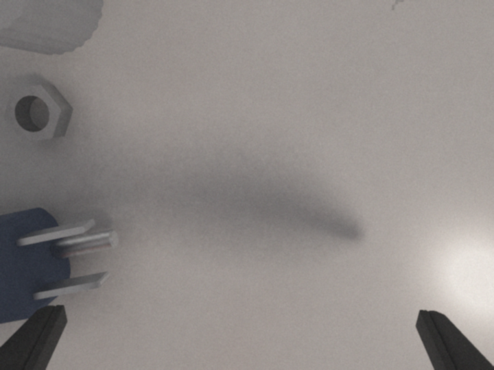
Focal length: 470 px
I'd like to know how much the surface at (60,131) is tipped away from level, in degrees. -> 90
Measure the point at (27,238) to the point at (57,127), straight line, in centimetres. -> 3
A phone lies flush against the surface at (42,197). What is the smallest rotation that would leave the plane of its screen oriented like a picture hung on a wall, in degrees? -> 90
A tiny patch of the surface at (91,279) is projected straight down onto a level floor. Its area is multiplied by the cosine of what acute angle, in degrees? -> 90
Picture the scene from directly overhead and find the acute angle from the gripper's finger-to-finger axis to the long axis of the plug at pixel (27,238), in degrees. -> 14
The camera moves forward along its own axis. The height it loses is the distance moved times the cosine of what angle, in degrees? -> 11
